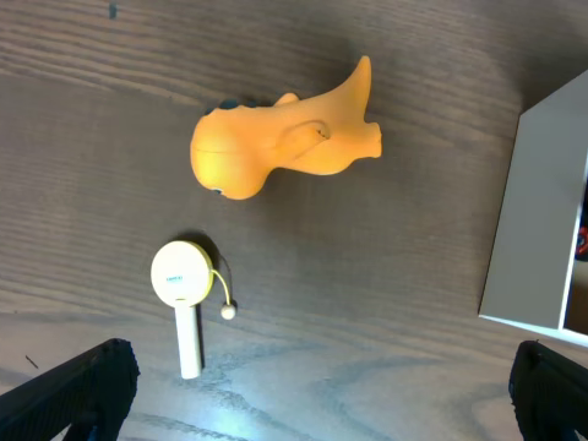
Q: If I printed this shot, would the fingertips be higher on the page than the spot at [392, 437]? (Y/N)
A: Y
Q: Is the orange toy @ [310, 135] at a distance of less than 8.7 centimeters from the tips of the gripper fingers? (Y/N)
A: N
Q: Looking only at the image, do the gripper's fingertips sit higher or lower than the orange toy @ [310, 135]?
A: lower
